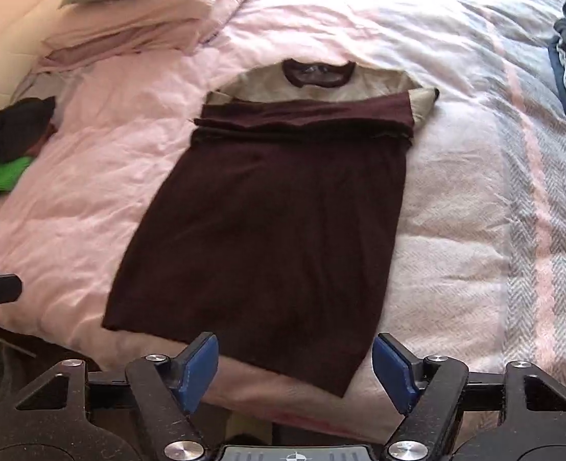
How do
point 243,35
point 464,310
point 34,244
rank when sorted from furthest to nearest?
point 243,35, point 34,244, point 464,310

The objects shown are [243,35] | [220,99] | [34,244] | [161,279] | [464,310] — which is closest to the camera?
[464,310]

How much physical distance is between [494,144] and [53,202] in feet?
2.571

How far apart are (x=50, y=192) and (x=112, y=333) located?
1.290 feet

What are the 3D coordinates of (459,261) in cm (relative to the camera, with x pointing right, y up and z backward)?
(20.6, -3.4, -41.3)

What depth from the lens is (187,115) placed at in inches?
28.85

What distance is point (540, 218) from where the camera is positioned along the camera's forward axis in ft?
1.377

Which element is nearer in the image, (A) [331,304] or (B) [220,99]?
(A) [331,304]

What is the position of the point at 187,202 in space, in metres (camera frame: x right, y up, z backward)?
(-0.140, 0.042, -0.549)

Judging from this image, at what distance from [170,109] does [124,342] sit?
493mm

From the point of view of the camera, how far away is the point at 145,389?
7.9cm

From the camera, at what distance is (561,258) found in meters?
0.385

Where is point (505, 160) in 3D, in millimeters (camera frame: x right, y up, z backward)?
(316, 104, -474)

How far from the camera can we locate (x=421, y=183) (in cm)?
47.8

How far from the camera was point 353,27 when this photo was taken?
774 mm

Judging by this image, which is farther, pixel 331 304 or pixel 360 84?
pixel 360 84

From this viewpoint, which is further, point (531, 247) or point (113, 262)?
point (113, 262)

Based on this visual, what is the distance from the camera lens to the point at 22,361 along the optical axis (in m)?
1.036

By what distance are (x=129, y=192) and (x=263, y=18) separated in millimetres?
591

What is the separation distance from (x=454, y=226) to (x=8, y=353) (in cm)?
134.9

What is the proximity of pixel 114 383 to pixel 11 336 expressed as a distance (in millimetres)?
1291

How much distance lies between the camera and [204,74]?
806 mm

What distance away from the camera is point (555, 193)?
430 millimetres
